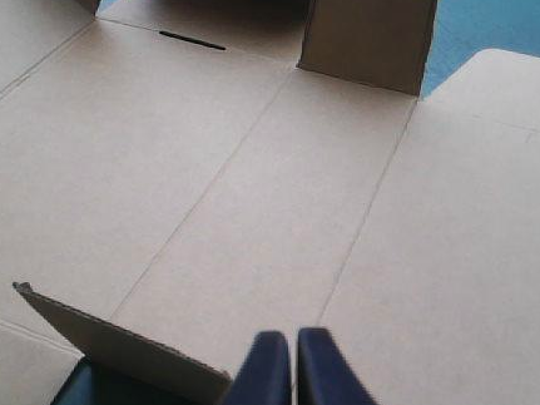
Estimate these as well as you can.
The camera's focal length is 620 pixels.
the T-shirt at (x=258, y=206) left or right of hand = Not visible.
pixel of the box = (x=267, y=192)
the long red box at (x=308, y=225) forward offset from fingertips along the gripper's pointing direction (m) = Can't see any long red box.
